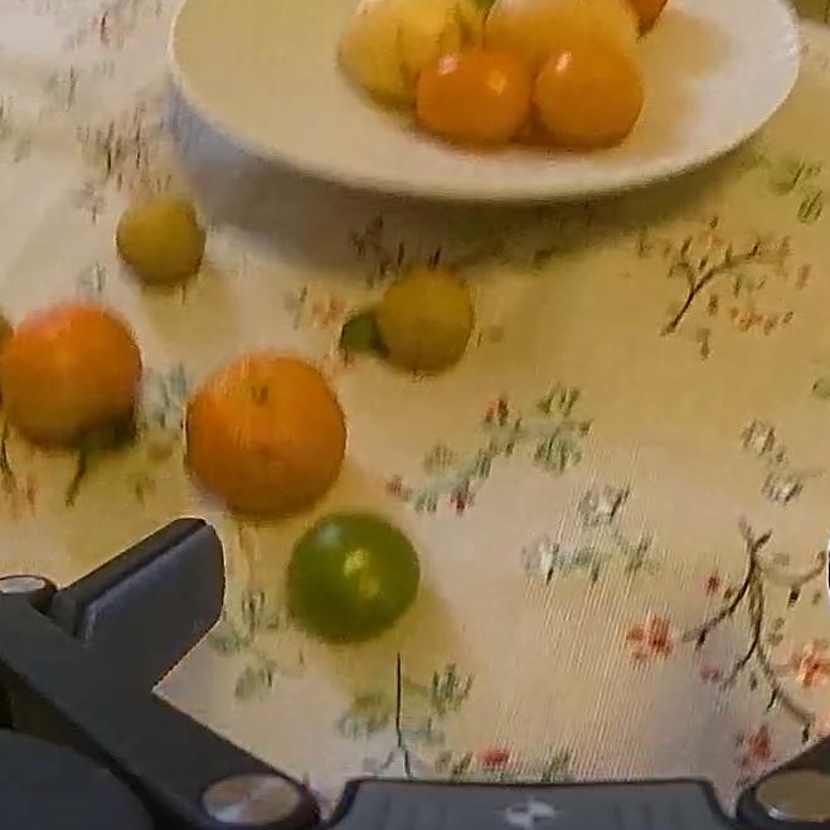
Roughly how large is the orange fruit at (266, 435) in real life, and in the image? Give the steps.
True size ≈ 3.7 cm
Endpoints: (266, 353), (266, 515)
Size in pixels = 515 − 353 = 162 px
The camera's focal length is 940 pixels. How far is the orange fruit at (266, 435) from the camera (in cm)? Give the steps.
Distance = focal length × true size ÷ size in pixels = 940 × 3.7 ÷ 162 = 21.5 cm
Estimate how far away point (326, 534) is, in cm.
19.0
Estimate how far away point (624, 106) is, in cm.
26.9
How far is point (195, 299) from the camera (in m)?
0.27
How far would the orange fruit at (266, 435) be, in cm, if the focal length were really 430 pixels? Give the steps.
Distance = focal length × true size ÷ size in pixels = 430 × 3.7 ÷ 162 = 9.8 cm
